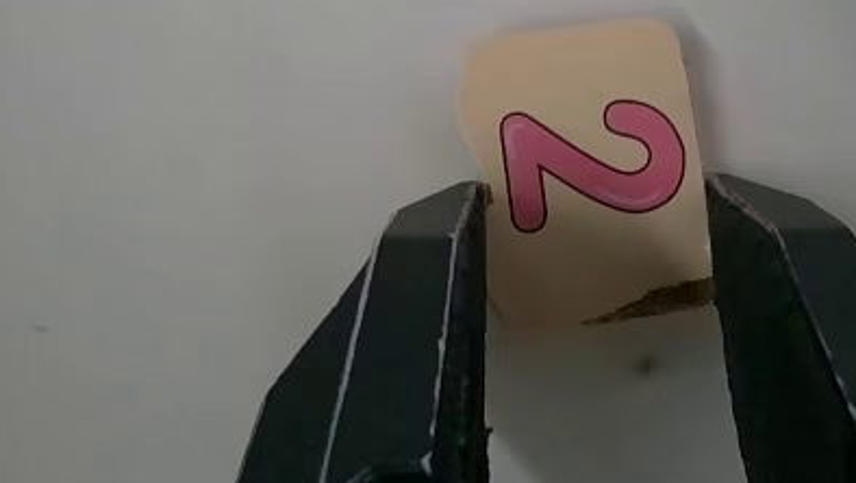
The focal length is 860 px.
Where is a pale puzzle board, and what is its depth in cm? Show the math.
Position in the image: (576, 114)
Edge pixels: (564, 28), (607, 319)
Size in pixels = √((607 - 564)² + (319 - 28)²) = 294 px
Physical size ≈ 3.6 cm
Distance from the camera = focal length × physical size / size in pixels = 860 × 3.6 / 294 = 10.5 cm
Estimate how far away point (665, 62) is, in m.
0.105
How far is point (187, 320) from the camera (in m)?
0.106
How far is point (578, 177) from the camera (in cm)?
10.0
